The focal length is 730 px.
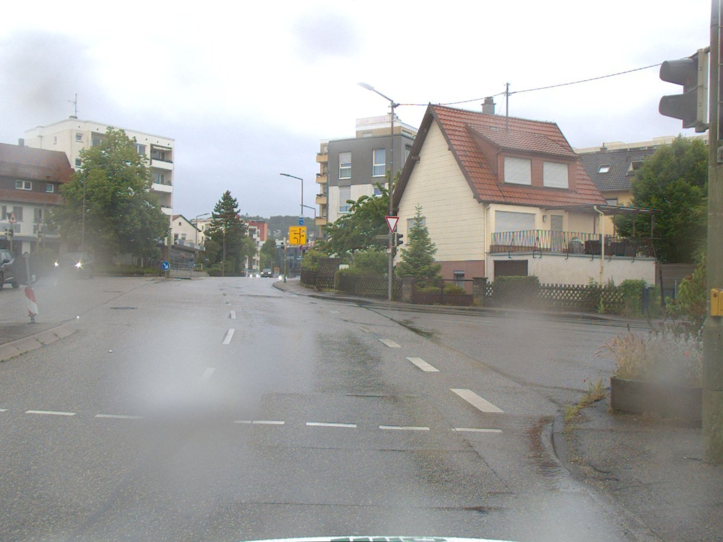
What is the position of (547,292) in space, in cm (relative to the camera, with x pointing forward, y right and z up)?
(3032, 772, -85)

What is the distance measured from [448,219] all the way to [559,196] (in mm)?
5471

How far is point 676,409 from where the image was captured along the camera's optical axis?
6.90 meters

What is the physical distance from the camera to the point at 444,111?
3594cm

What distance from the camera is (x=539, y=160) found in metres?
35.2

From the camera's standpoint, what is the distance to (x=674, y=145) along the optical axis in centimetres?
4109

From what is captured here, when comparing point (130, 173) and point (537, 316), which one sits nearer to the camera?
point (537, 316)

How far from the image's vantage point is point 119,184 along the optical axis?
7094 centimetres

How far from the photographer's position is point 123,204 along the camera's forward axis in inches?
2756

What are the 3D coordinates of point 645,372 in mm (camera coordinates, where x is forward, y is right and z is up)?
(7461, 2891, -980)

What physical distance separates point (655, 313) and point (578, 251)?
27.9m

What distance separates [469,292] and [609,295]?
7294mm

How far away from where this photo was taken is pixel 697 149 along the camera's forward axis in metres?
39.9

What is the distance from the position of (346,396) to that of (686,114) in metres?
4.66

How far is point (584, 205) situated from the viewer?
32.1m

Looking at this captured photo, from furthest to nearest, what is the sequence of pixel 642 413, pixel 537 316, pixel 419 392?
pixel 537 316 → pixel 419 392 → pixel 642 413

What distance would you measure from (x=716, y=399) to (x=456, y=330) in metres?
11.4

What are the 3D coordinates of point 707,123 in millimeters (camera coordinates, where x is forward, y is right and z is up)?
(5804, 2735, 1114)

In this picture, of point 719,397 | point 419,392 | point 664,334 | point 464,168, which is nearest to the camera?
point 719,397

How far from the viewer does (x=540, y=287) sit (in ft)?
90.0

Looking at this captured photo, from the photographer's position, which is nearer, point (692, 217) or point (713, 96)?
point (713, 96)

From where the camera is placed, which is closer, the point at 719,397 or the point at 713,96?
the point at 713,96

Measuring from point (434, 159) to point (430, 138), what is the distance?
1171 mm
